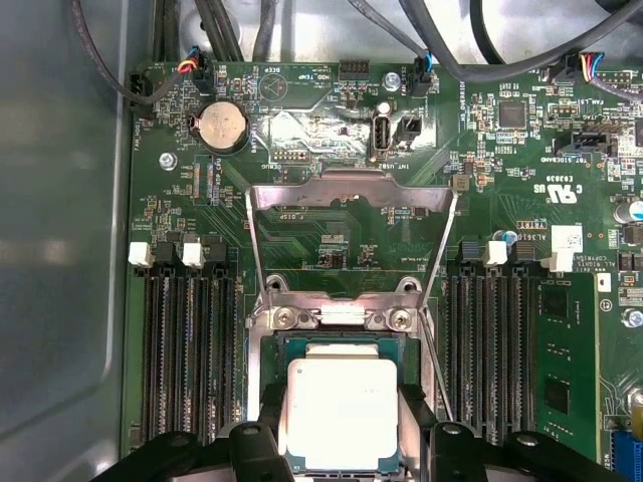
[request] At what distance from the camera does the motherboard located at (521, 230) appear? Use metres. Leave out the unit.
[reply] 0.166
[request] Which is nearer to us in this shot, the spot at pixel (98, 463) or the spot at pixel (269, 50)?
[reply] spot at pixel (98, 463)
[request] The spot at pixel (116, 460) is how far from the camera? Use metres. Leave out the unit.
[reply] 0.163
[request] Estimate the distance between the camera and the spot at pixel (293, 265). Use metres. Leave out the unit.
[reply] 0.166
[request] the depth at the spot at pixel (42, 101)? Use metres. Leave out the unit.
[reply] 0.119
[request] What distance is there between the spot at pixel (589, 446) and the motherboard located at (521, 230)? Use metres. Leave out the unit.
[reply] 0.081
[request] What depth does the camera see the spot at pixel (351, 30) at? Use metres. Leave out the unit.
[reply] 0.185
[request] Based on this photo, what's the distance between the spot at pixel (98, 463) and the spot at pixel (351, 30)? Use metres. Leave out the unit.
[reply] 0.213
